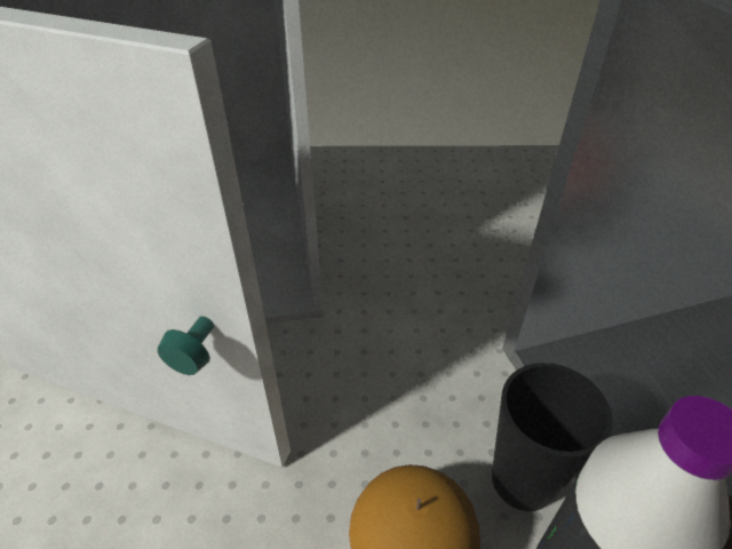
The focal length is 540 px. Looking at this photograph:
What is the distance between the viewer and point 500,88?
89.52 inches

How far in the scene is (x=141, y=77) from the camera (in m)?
0.202

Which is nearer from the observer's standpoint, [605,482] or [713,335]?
[605,482]

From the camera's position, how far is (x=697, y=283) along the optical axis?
47.2cm

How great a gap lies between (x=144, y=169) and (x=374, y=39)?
8.783 feet

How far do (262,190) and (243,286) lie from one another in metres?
0.393

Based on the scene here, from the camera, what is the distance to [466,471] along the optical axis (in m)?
0.399

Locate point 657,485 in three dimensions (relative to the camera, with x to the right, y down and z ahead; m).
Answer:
(0.122, 0.088, 0.226)

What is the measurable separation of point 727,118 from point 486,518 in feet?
1.010

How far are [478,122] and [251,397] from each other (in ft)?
6.260

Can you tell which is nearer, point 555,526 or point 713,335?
point 555,526

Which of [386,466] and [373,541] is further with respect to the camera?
[386,466]

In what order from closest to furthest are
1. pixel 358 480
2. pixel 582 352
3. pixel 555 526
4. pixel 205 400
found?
1. pixel 555 526
2. pixel 205 400
3. pixel 358 480
4. pixel 582 352

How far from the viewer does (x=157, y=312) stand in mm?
313

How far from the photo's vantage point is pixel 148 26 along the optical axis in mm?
563

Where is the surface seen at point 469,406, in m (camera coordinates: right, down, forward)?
(0.084, 0.107, 0.439)

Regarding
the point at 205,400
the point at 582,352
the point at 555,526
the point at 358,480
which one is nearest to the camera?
the point at 555,526

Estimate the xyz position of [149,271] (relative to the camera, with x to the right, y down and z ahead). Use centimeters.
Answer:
(-11.5, -0.2, 28.7)

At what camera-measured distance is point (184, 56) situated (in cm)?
18.9

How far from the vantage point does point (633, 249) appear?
1.348 feet

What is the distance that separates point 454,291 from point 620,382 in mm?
168

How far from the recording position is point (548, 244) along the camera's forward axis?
1.236 ft

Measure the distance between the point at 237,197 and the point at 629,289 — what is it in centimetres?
34.7
